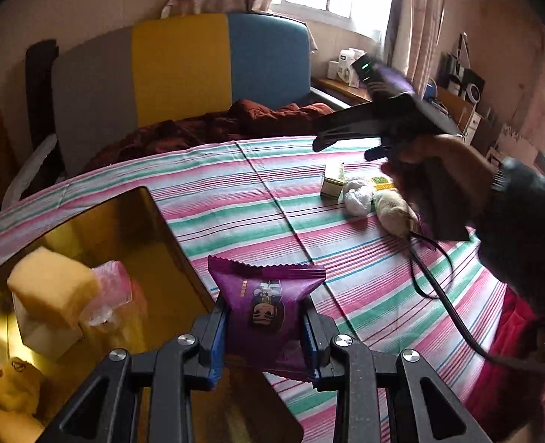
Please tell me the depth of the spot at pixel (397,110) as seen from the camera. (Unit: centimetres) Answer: 15.6 centimetres
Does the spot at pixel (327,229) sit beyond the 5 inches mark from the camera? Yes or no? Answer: yes
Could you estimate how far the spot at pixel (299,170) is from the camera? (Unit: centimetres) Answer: 38.4 centimetres
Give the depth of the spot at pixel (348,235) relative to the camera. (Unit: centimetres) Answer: 28.5 centimetres
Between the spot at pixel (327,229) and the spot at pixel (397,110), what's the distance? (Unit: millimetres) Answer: 171 millimetres
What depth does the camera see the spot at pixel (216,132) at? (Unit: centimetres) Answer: 68.6 centimetres
